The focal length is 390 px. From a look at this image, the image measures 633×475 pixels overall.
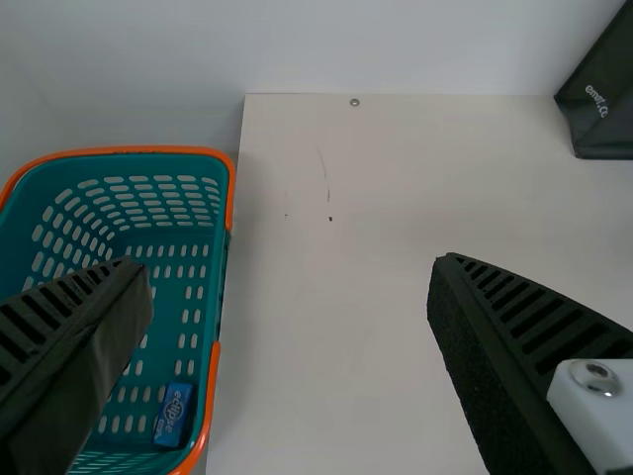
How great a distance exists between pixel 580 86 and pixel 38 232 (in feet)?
2.48

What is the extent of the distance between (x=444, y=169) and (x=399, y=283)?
7.29 inches

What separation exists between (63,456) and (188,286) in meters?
0.55

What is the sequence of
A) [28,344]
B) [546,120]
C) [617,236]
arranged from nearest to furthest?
[28,344], [617,236], [546,120]

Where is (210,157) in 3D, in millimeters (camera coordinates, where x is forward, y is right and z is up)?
(487, -135, 93)

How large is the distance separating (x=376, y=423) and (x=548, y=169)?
41.3 cm

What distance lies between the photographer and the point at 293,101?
59.8 centimetres

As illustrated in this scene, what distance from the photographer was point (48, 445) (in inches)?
2.74

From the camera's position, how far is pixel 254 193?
522 millimetres

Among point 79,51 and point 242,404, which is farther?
point 79,51

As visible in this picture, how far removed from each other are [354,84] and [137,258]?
1.461 ft

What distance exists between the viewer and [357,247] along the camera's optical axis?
0.48m

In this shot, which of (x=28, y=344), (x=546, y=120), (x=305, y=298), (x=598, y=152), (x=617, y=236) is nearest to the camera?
(x=28, y=344)

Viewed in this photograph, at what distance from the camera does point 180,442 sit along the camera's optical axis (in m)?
0.49

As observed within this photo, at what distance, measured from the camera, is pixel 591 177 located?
529mm

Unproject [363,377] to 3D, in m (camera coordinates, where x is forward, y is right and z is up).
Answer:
(0.412, 0.050, -0.156)

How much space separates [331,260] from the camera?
0.47 m

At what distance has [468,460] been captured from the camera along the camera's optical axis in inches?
14.81

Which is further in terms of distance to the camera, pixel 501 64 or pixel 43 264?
pixel 501 64

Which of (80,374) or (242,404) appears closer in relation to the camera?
(80,374)

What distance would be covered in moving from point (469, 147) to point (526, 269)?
19.2 cm

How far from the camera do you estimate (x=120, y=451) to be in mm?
483

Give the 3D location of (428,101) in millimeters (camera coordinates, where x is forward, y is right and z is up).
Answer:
(598, 174, 202)
